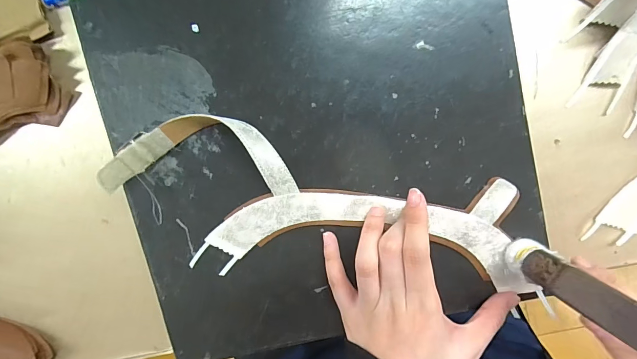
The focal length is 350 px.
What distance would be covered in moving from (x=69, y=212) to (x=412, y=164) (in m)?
0.291

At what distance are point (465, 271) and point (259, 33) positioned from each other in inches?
9.20

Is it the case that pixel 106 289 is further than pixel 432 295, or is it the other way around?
pixel 106 289

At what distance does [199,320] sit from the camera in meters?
0.285

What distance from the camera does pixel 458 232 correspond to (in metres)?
0.255

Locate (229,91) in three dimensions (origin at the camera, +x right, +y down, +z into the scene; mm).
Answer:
(-65, -65, 253)

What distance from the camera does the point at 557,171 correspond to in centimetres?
27.0

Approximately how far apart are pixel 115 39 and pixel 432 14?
227mm

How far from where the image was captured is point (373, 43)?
0.244 metres

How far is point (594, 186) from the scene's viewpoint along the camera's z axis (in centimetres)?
27.0

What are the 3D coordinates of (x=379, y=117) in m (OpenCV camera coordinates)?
(0.045, -0.045, 0.252)

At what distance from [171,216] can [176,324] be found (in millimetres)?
92

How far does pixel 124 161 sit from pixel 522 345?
1.334 feet

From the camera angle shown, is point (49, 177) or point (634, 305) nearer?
point (634, 305)

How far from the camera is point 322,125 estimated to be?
25.4 centimetres

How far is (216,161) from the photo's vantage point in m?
0.264

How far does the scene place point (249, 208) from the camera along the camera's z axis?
0.261m

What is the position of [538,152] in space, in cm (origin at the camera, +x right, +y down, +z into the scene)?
(17.2, -2.1, 27.0)

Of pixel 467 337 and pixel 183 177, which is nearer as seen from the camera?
pixel 467 337

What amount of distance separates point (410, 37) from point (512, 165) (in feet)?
0.381

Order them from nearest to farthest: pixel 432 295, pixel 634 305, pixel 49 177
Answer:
pixel 634 305 → pixel 432 295 → pixel 49 177

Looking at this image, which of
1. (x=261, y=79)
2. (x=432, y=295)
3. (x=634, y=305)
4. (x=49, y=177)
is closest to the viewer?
(x=634, y=305)

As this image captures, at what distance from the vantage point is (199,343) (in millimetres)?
285
